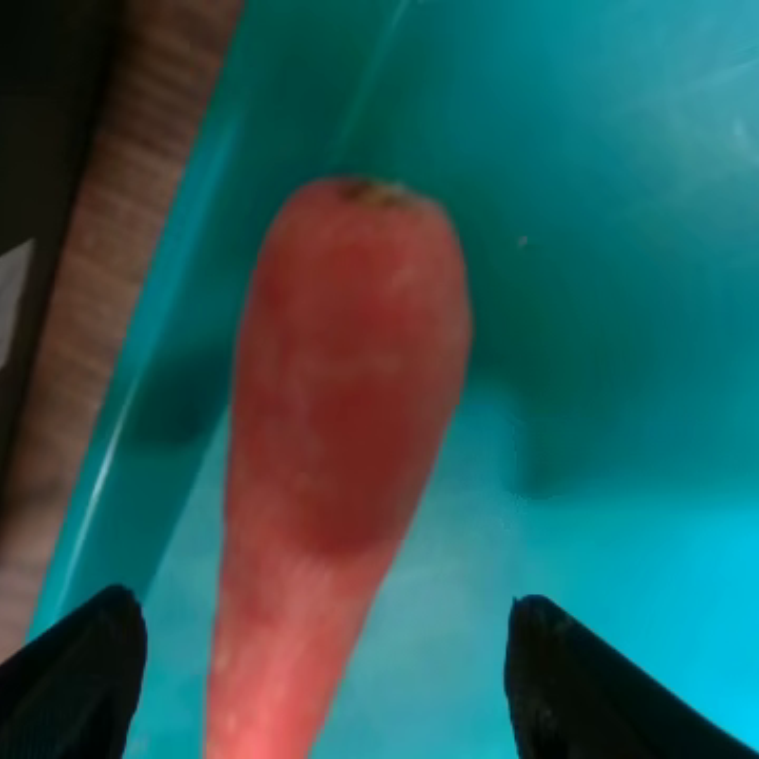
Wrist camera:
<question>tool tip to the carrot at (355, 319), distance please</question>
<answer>1.8in</answer>
